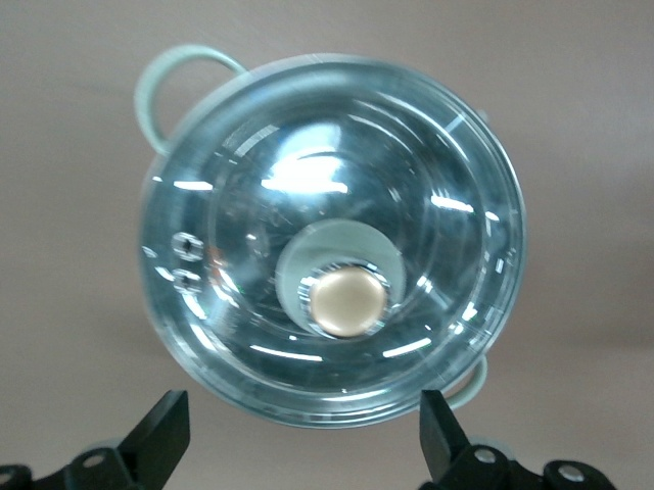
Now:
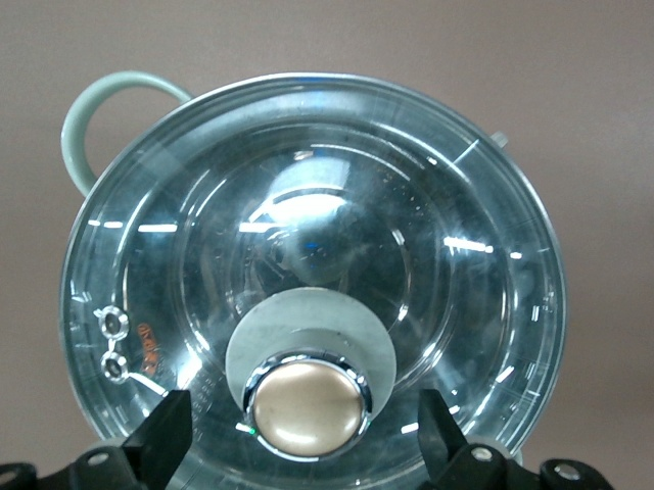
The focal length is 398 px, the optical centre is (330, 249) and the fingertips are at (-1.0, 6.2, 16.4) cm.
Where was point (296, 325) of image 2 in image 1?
[335, 246]
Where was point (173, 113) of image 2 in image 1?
[238, 83]
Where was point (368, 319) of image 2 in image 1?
[385, 243]
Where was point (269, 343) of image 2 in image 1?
[315, 259]
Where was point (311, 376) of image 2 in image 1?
[351, 277]
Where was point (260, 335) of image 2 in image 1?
[306, 254]
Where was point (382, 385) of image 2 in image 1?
[394, 294]
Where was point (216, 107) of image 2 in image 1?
[274, 79]
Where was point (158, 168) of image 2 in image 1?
[224, 127]
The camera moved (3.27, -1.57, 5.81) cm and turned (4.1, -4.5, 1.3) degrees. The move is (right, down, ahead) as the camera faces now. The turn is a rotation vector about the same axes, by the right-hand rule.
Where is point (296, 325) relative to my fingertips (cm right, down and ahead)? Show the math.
Same point in image 1: (335, 246)
Lens distortion: small
Corrected for the turn = (335, 246) rotated by (-4.1, 4.5, -1.3) degrees = (367, 274)
Shift in x = 367 - 296 = 71 px
Pixels from centre = 367 - 330 = 37 px
Depth = (focal length * move right - pixels from centre * move ahead) / shift = (398 * 3.27 - 37 * 5.81) / 71 = (1301.46 - 214.97) / 71 = 1086.49 / 71 = 15.3 cm
Right of the camera = (x - centre x) * depth / focal length = (296 - 330) * 15.3 / 398 = -1.3 cm
Down from the camera = (y - centre y) * depth / focal length = (325 - 249) * 15.3 / 398 = 2.9 cm
Offset = (right, down, depth) - fingertips = (-1.3, 2.9, 15.3) - (-1.0, 6.2, 16.4) = (-0.3, -3.3, -1.1) cm
Between the fingers? no
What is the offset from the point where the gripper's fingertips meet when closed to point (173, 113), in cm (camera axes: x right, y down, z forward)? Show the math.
Same point in image 1: (238, 83)
Lens distortion: small
Corrected for the turn = (238, 83) rotated by (-4.1, 4.5, -1.3) degrees = (269, 119)
Shift in x = 269 - 173 = 96 px
Pixels from centre = 269 - 330 = -61 px
Depth = (focal length * move right - pixels from centre * move ahead) / shift = (398 * 3.27 - (-61) * 5.81) / 96 = (1301.46 - (-354.41)) / 96 = 1655.87 / 96 = 17.2 cm
Right of the camera = (x - centre x) * depth / focal length = (173 - 330) * 17.2 / 398 = -6.8 cm
Down from the camera = (y - centre y) * depth / focal length = (113 - 249) * 17.2 / 398 = -5.9 cm
Offset = (right, down, depth) - fingertips = (-6.8, -5.9, 17.2) - (-1.0, 6.2, 16.4) = (-5.8, -12.1, 0.8) cm
Between the fingers? no
